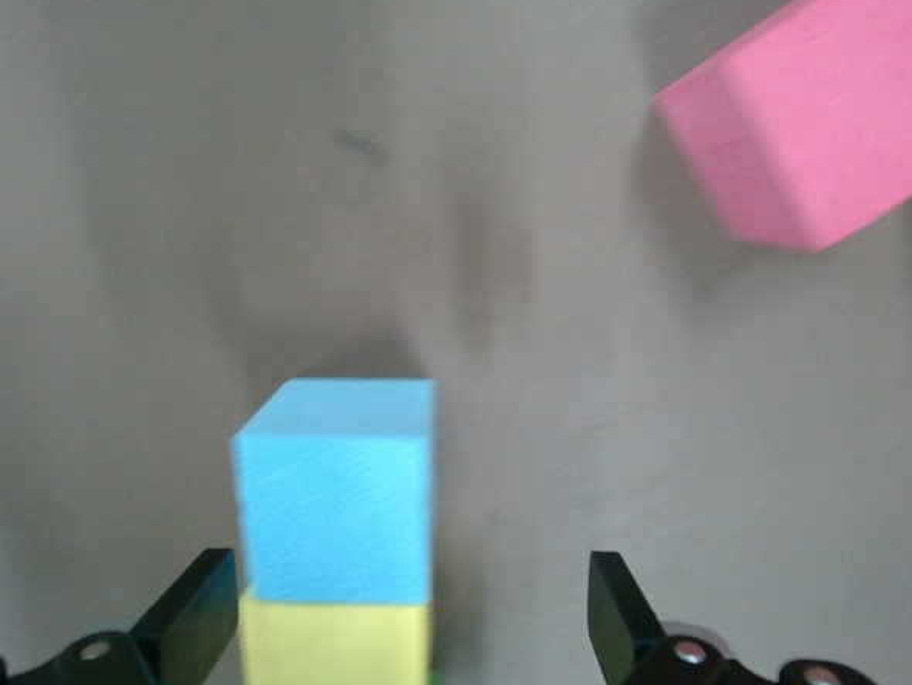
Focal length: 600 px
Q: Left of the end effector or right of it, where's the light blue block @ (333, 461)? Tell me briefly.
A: To center on the light blue block @ (333, 461), the arm must translate left.
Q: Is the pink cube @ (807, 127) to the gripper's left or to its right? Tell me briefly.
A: To line up with the pink cube @ (807, 127), the gripper must shift right.
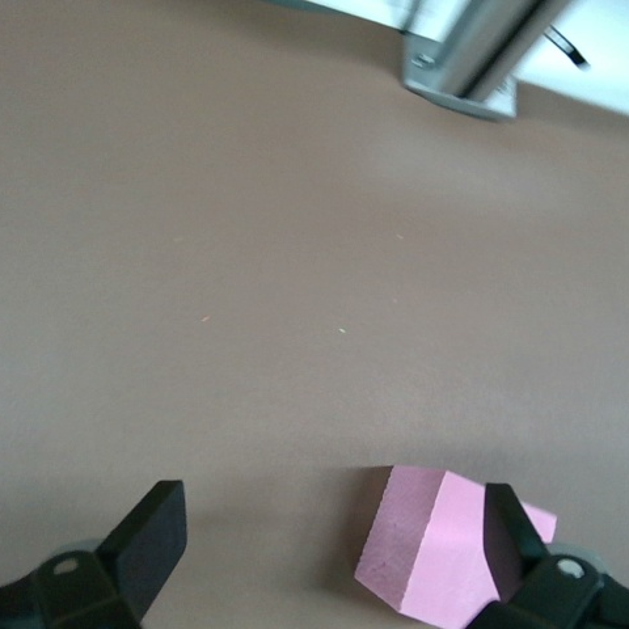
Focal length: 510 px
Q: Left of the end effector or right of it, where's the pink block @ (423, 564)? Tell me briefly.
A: To center on the pink block @ (423, 564), the arm must translate right.
